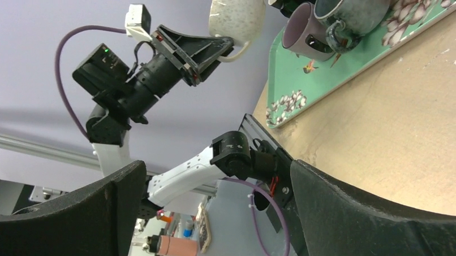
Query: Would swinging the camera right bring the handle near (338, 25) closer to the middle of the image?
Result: yes
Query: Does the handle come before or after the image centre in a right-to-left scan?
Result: before
